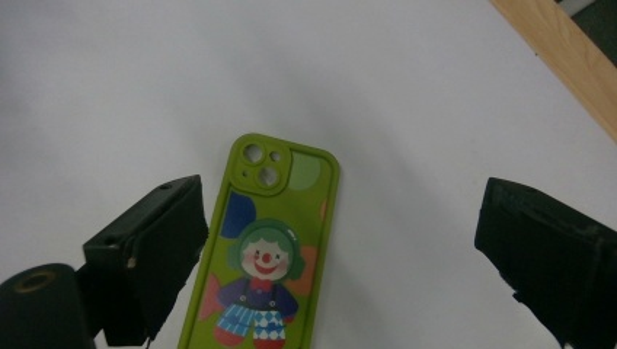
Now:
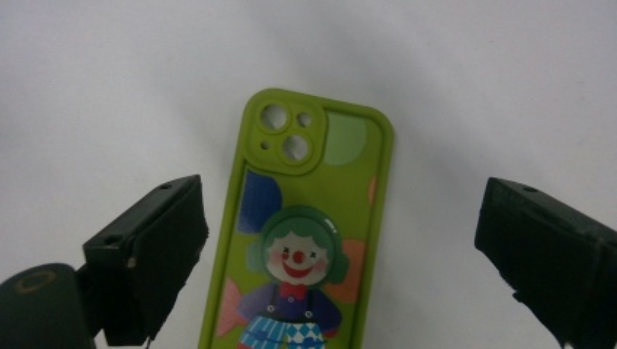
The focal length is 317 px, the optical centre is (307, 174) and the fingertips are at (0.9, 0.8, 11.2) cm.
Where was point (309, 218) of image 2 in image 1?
[275, 229]
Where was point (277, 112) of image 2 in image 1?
[255, 150]
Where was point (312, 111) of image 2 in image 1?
[281, 150]
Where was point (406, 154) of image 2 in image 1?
[350, 186]
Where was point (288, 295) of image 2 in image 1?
[257, 288]
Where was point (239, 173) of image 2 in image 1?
[224, 193]
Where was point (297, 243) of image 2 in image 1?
[266, 247]
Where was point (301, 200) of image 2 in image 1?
[270, 214]
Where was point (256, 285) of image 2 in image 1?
[232, 279]
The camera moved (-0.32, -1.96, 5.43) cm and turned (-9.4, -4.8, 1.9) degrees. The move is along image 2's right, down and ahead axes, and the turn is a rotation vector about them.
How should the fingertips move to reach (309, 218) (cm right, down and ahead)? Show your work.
In image 1: (275, 229)
Lens distortion: small
Without the rotation = (275, 229) rotated by (9.4, 4.8, -1.9) degrees = (303, 177)
Disparity in y = 177 - 218 = -41 px
Pixels from centre = 177 - 174 = 3 px
Depth = (focal length * move down - pixels from centre * move ahead) / disparity = (317 * (-1.96) - 3 * 5.43) / (-41) = (-621.32 - 16.29) / (-41) = -637.61 / (-41) = 15.6 cm
Right of the camera = (x - centre x) * depth / focal length = (309 - 307) * 15.6 / 317 = 0.1 cm
Down from the camera = (y - centre y) * depth / focal length = (218 - 174) * 15.6 / 317 = 2.2 cm
Offset = (right, down, depth) - fingertips = (0.1, 2.2, 15.6) - (0.9, 0.8, 11.2) = (-0.8, 1.4, 4.4) cm
Would the fingertips close on that exact spot? no
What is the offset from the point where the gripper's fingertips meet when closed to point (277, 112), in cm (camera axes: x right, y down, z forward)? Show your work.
In image 1: (255, 150)
Lens distortion: small
Without the rotation = (255, 150) rotated by (9.4, 4.8, -1.9) degrees = (279, 98)
Disparity in y = 98 - 112 = -14 px
Pixels from centre = 98 - 174 = -76 px
Depth = (focal length * move down - pixels from centre * move ahead) / disparity = (317 * (-1.96) - (-76) * 5.43) / (-14) = (-621.32 - (-412.68)) / (-14) = -208.64 / (-14) = 14.9 cm
Right of the camera = (x - centre x) * depth / focal length = (277 - 307) * 14.9 / 317 = -1.4 cm
Down from the camera = (y - centre y) * depth / focal length = (112 - 174) * 14.9 / 317 = -2.9 cm
Offset = (right, down, depth) - fingertips = (-1.4, -2.9, 14.9) - (0.9, 0.8, 11.2) = (-2.3, -3.7, 3.7) cm
Would the fingertips close on that exact spot? no
